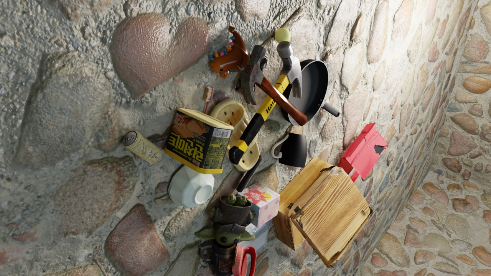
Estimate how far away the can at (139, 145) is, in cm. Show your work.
Edge pixels: (125, 134), (158, 160)
Actual span across the view ≈ 8.4 cm
Span in pixels = √((158 − 125)² + (160 − 134)²) = 42 px
Focal length ≈ 350 px
Depth = focal length × actual span / span in pixels = 350 × 8.4 / 42 = 70.0 cm
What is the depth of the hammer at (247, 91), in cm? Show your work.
Edge pixels: (254, 47), (242, 155)
Actual span across the view ≈ 26.7 cm
Span in pixels = √((254 − 242)² + (155 − 47)²) = 109 px
Depth = focal length × actual span / span in pixels = 350 × 26.7 / 109 = 85.7 cm
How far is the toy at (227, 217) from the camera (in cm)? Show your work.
Edge pixels: (195, 236), (254, 236)
Actual span across the view ≈ 16.2 cm
Span in pixels = 254 − 195 = 59 px
Depth = focal length × actual span / span in pixels = 350 × 16.2 / 59 = 96.1 cm
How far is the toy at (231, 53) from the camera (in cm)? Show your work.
Edge pixels: (238, 32), (213, 71)
Actual span across the view ≈ 10.1 cm
Span in pixels = √((238 − 213)² + (71 − 32)²) = 46 px
Depth = focal length × actual span / span in pixels = 350 × 10.1 / 46 = 76.8 cm
